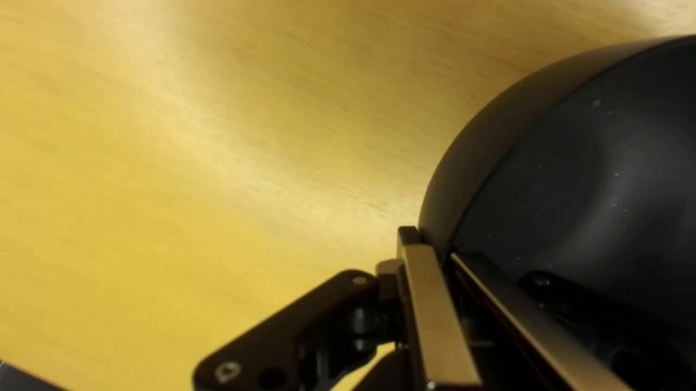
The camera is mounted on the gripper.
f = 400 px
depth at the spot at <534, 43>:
23.3 centimeters
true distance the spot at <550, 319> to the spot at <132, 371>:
67.0 centimeters
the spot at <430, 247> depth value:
13.9 centimeters
